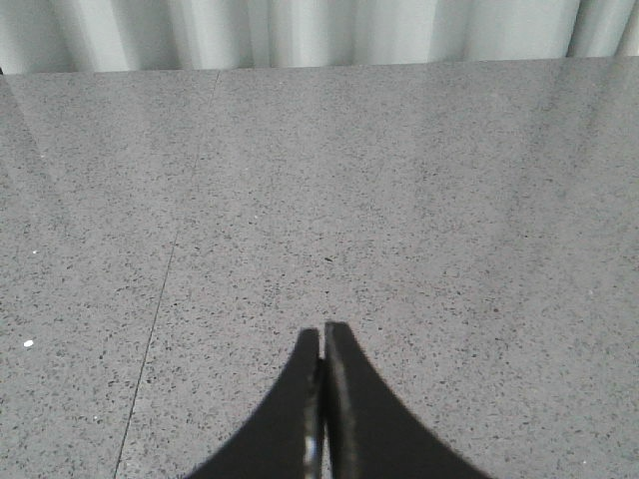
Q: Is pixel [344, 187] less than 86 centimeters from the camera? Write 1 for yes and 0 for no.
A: 1
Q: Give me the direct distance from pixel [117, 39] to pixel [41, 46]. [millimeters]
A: 114 millimeters
